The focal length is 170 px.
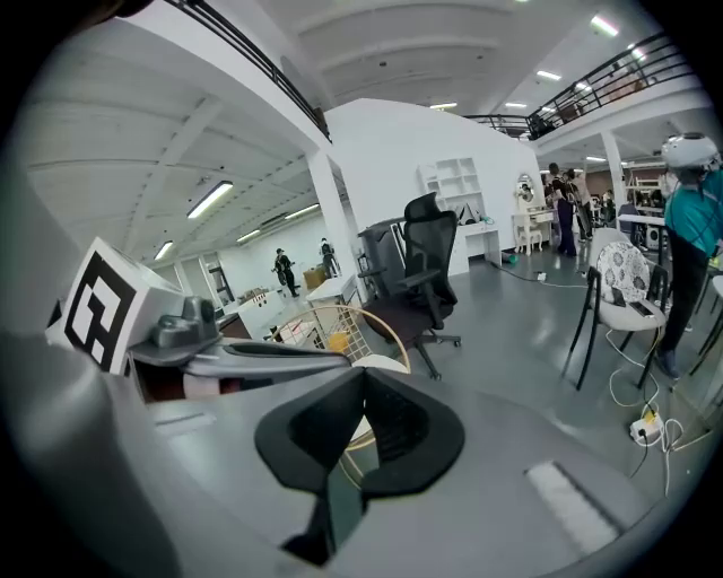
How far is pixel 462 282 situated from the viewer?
2.166 meters

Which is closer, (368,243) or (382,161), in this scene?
(368,243)

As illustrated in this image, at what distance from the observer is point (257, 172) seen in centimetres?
235.8

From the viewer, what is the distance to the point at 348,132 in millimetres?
2579

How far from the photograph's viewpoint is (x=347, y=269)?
7.870 feet

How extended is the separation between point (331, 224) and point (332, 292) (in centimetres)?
104.5

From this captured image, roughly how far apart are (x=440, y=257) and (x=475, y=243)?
2.379m

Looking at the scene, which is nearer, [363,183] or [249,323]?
[363,183]

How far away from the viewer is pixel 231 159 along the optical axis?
1701mm

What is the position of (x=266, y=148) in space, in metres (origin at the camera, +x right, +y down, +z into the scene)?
(-1.408, -1.951, 1.844)

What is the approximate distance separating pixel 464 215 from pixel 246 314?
181.60 inches

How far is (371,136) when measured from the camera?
8.331ft

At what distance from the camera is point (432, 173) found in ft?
8.099

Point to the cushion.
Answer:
(377, 362)

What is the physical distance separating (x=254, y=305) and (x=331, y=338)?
279.5 cm

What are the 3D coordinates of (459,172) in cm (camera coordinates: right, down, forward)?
(162.0, -194.0, 239.6)

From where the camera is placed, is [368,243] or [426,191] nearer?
[368,243]

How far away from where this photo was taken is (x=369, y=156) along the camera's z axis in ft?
8.718
